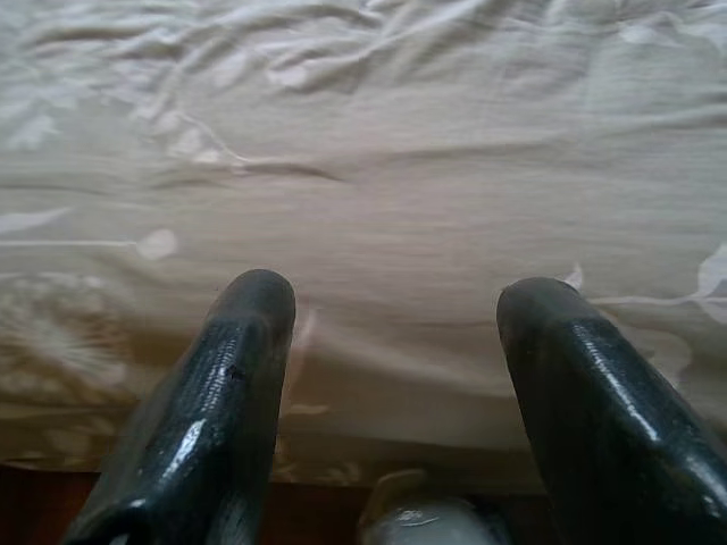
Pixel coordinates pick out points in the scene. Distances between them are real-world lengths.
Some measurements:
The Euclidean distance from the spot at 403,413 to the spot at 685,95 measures 10.3 inches.
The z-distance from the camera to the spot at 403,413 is 9.6 inches.
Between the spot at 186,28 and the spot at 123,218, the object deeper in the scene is the spot at 186,28.
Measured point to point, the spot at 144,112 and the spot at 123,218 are 3.4 inches apart.
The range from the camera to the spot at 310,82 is 12.2 inches.
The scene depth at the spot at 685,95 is 11.0 inches.
